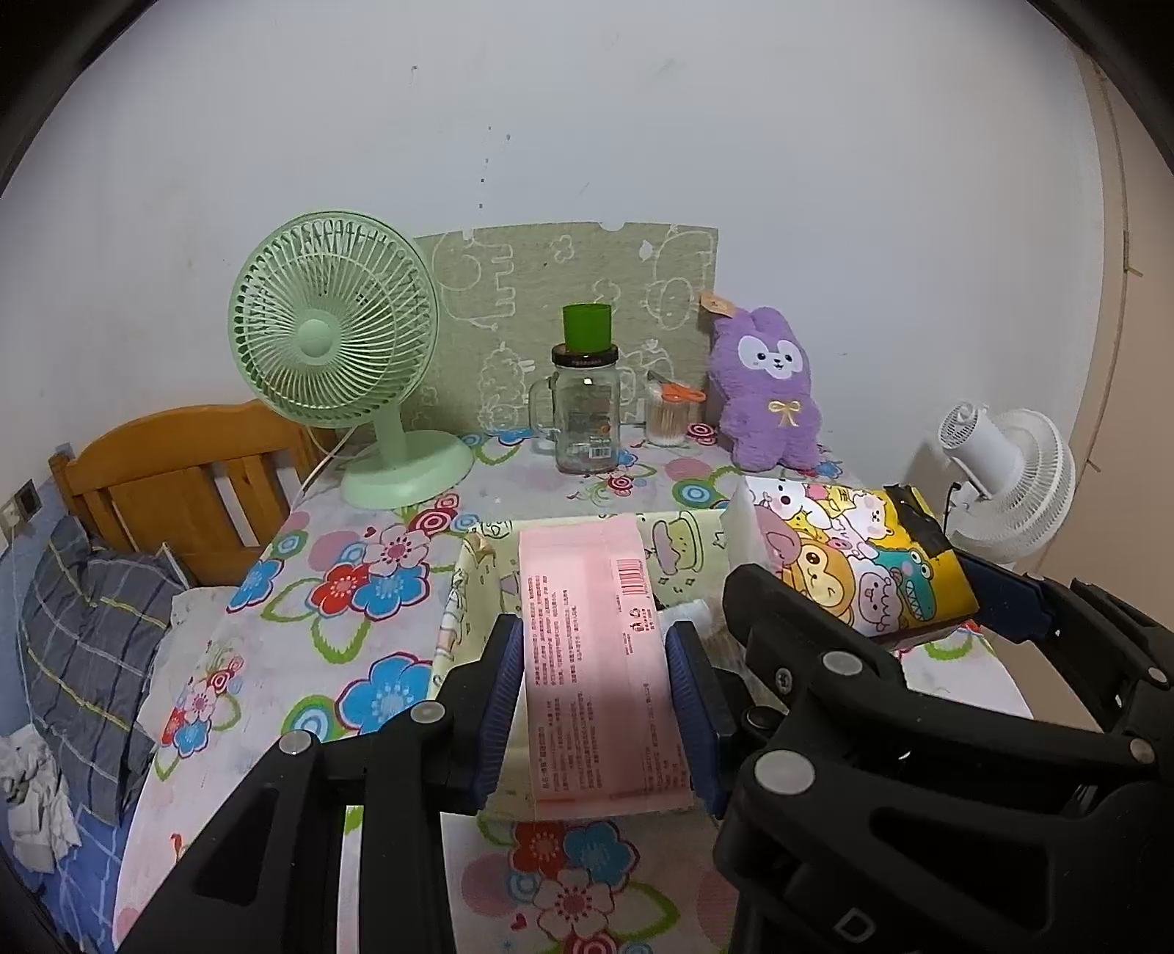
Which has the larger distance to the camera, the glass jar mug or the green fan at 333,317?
The glass jar mug.
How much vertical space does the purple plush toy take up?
158 millimetres.
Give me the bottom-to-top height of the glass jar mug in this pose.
131 millimetres.
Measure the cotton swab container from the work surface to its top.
80 millimetres.
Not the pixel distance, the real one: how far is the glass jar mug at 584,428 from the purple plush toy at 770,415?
221 millimetres.
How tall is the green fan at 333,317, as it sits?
306 millimetres.
